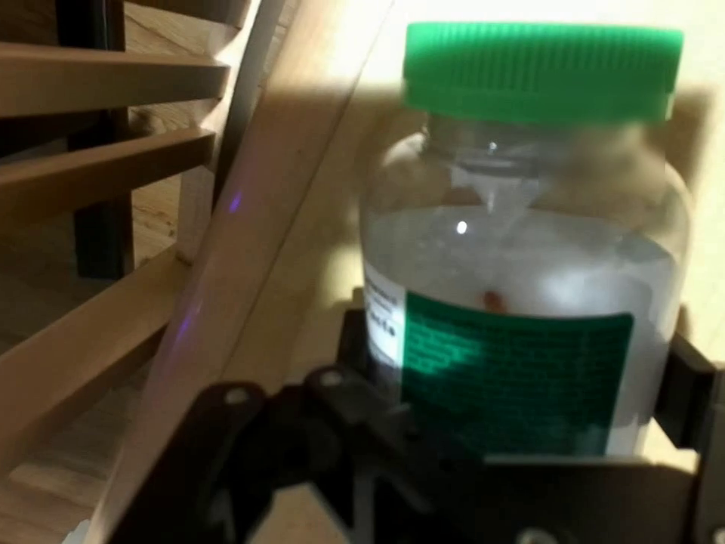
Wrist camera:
(1) Identify whichever of the spot at [202, 231] and the spot at [117, 486] lies farther from the camera. Reply in plain English.
Solution: The farther one is the spot at [202, 231].
(2) What's the distance to the spot at [2, 435] from the camera position? Answer in mm. A rough figure will do. Reply in plain English.
Solution: 240 mm or so.
(3) Identify whichever of the spot at [402, 483] and the spot at [251, 280] lies farther from the camera. Reply in plain English.
Solution: That would be the spot at [251, 280].
(4) The spot at [208, 473] is how far from the camera? Answer in mm. A rough figure will do. Reply in plain English.
Solution: Roughly 91 mm.
(5) Guess how far the spot at [692, 34] is from the lens. Answer in mm. A rough figure will do. Reply in plain English.
Solution: Around 165 mm.
(6) Estimate the distance that separates the spot at [402, 483] and the spot at [117, 486]. Answer in mm. A rough figure will do. Reply in plain English.
Solution: Best guess: 205 mm.
(7) What's the straight distance from the spot at [692, 34] over to the spot at [208, 473]? Answer in mm. A rough figure will do. Reply in plain English.
Solution: Around 181 mm, point to point.
